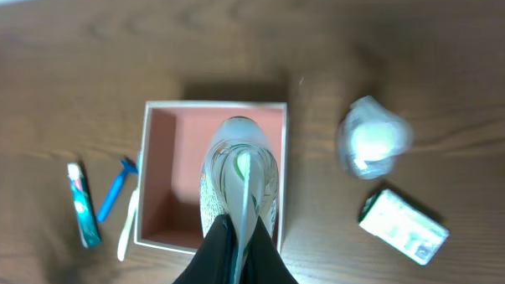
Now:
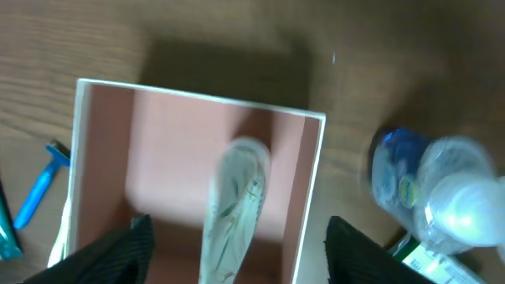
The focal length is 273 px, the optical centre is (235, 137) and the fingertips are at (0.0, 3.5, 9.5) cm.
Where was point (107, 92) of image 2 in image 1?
[161, 115]
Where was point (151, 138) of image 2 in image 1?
[187, 147]
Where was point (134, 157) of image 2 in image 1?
[176, 161]
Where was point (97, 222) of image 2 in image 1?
[152, 209]
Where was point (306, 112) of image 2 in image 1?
[275, 103]
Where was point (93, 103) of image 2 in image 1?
[152, 120]
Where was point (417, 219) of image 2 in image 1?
[355, 160]
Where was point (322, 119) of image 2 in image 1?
[282, 107]
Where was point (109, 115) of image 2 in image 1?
[161, 130]
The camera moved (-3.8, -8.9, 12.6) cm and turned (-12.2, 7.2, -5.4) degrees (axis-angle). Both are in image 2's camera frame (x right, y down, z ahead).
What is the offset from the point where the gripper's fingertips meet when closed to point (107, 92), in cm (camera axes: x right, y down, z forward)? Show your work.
Match in image 1: (161, 115)
Lens distortion: small
With the camera's turn undone = (161, 115) rotated by (12.2, -7.2, 5.4) degrees = (124, 43)
Shift in y = 43 - 92 = -49 px
Pixels from centre = 43 - 137 = -94 px
Depth = (focal length * move down - pixels from centre * move ahead) / shift = (273 * (-8.9) - (-94) * 12.6) / (-49) = (-2429.7 - (-1184.4)) / (-49) = -1245.3 / (-49) = 25.4 cm
Right of the camera = (x - centre x) * depth / focal length = (107 - 235) * 25.4 / 273 = -11.9 cm
Down from the camera = (y - centre y) * depth / focal length = (92 - 137) * 25.4 / 273 = -4.2 cm
From the fingertips = (right, down, depth) - fingertips = (-11.9, -4.2, 25.4) - (0.0, 3.5, 9.5) = (-11.9, -7.7, 15.9) cm
Between the fingers? no
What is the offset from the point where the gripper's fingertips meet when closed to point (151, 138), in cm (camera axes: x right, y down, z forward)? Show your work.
Match in image 1: (187, 147)
Lens distortion: small
With the camera's turn undone = (187, 147) rotated by (12.2, -7.2, 5.4) degrees = (151, 81)
Shift in y = 81 - 138 = -57 px
Pixels from centre = 81 - 137 = -56 px
Depth = (focal length * move down - pixels from centre * move ahead) / shift = (273 * (-8.9) - (-56) * 12.6) / (-57) = (-2429.7 - (-705.6)) / (-57) = -1724.1 / (-57) = 30.2 cm
Right of the camera = (x - centre x) * depth / focal length = (151 - 235) * 30.2 / 273 = -9.3 cm
Down from the camera = (y - centre y) * depth / focal length = (138 - 137) * 30.2 / 273 = 0.1 cm
From the fingertips = (right, down, depth) - fingertips = (-9.3, 0.1, 30.2) - (0.0, 3.5, 9.5) = (-9.3, -3.4, 20.7) cm
Between the fingers? no
